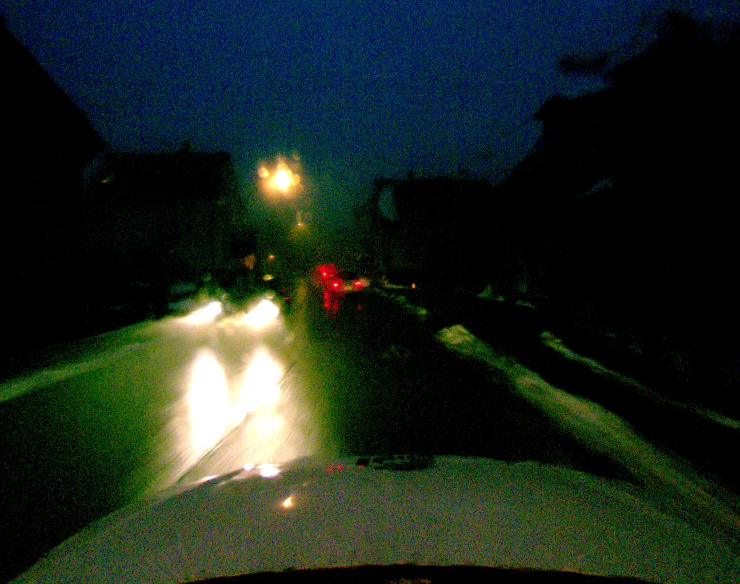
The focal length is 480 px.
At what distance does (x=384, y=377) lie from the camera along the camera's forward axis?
727 centimetres

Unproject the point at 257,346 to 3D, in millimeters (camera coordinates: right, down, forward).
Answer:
(-2383, 1136, 10363)

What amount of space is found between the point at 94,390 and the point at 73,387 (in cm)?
44

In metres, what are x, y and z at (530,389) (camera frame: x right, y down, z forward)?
(2.14, 1.28, 6.37)

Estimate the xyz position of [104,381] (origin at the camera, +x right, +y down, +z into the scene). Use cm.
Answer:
(-386, 129, 722)

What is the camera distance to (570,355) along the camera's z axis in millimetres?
9002

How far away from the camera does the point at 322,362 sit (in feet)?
27.7

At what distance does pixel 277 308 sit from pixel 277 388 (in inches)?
238

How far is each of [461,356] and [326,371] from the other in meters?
2.67

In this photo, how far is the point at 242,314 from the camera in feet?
40.2

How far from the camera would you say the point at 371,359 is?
8.99 meters

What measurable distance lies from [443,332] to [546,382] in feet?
15.5

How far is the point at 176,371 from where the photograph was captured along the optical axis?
790 centimetres

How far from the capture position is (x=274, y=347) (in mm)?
10378

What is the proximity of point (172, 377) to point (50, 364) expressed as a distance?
229cm

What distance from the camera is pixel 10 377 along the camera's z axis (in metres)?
7.15

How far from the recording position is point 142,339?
1117cm
